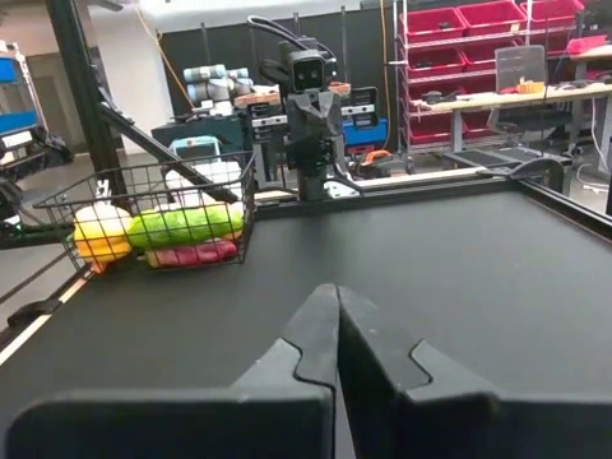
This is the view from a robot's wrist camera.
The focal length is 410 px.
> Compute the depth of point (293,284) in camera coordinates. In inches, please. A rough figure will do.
~20in.
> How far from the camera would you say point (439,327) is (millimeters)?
~393mm.
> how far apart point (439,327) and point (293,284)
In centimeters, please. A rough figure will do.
~19cm.
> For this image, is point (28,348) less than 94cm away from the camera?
Yes.
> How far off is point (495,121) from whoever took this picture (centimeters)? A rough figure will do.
~356cm.
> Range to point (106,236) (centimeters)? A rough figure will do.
~57cm.
